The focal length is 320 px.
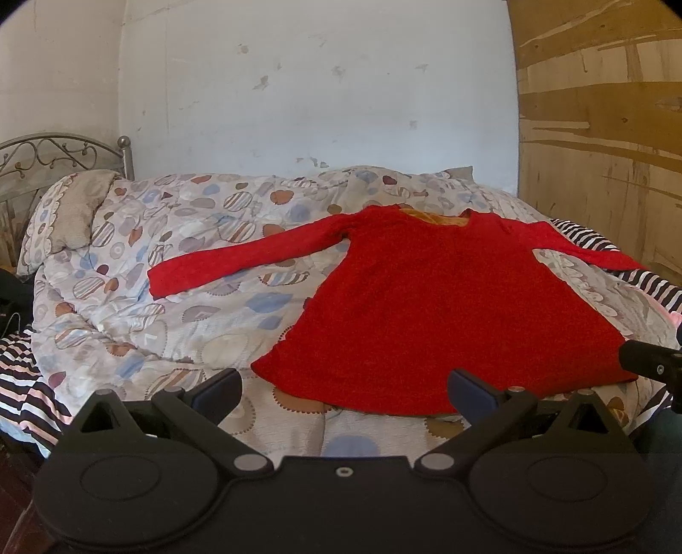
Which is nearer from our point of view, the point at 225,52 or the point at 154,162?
the point at 225,52

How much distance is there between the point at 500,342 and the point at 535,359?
0.05 metres

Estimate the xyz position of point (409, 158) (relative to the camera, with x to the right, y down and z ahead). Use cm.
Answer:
(34.2, -71.9, 156.0)

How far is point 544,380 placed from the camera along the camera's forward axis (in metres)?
0.25

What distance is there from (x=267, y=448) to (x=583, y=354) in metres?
0.33

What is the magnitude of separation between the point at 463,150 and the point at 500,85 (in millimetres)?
476

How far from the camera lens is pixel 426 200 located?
79.7 centimetres

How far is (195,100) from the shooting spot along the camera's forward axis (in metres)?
1.43

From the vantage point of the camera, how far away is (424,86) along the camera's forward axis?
138.0cm

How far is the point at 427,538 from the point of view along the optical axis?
0.04 m

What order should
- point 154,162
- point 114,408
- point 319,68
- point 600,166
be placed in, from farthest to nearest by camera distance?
1. point 154,162
2. point 319,68
3. point 600,166
4. point 114,408

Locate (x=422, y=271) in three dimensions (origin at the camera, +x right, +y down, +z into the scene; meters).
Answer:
(0.117, -0.035, 0.478)

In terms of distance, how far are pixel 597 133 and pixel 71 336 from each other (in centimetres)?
166.1

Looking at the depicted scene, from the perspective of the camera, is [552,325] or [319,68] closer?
[552,325]

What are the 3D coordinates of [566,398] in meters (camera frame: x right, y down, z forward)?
(0.208, 0.097, 0.236)

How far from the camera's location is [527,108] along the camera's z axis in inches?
50.02

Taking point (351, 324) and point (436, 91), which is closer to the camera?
point (351, 324)

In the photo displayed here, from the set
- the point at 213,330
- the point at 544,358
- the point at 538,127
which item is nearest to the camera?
the point at 544,358

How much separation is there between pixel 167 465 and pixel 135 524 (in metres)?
0.02

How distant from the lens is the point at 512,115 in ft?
4.58

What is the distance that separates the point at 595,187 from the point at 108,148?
243.7cm

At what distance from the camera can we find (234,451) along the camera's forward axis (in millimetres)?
64

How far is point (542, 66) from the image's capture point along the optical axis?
1.01 meters
